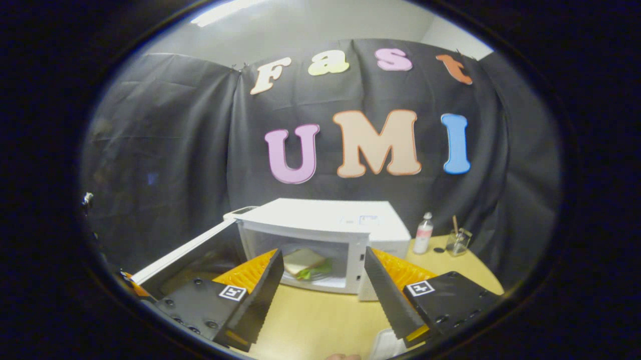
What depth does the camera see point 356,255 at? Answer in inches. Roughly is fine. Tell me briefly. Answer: The distance between the lens and point 356,255 is 12 inches.
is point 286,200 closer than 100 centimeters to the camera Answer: Yep.
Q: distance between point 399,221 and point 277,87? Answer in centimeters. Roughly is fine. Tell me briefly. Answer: The straight-line distance between point 399,221 and point 277,87 is 92 centimeters.
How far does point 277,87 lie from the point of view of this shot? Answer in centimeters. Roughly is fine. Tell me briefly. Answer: The depth of point 277,87 is 72 centimeters.
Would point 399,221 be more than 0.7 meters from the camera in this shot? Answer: Nope.
